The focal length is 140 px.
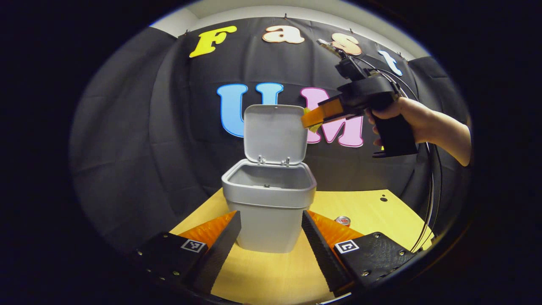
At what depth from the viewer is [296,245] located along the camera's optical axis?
377 mm

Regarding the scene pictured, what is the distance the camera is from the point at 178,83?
0.531m

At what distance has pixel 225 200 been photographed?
612 millimetres

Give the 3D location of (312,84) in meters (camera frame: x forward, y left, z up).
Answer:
(0.545, -0.198, 0.395)

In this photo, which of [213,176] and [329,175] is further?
[213,176]

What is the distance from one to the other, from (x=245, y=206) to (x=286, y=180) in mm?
221

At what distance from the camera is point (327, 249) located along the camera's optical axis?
0.222 ft

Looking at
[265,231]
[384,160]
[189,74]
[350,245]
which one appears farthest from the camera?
[384,160]

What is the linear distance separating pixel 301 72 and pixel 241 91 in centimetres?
31.1

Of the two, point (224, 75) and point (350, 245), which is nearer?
point (350, 245)

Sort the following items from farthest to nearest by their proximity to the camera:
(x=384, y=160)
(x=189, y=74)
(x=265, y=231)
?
(x=384, y=160)
(x=189, y=74)
(x=265, y=231)

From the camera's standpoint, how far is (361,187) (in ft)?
2.326

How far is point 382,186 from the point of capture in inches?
26.64

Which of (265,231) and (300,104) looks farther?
(300,104)

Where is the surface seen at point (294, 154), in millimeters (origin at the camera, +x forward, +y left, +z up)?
(419, -72, 9)

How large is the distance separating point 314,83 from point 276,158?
0.465 m

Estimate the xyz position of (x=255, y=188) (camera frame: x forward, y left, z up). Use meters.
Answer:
(0.248, 0.029, -0.068)

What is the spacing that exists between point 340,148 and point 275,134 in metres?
0.422

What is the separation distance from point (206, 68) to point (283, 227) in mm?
884

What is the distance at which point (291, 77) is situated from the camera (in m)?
0.546

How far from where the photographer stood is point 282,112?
37.3cm

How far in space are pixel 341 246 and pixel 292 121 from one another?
0.371 m

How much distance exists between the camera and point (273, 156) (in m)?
0.430
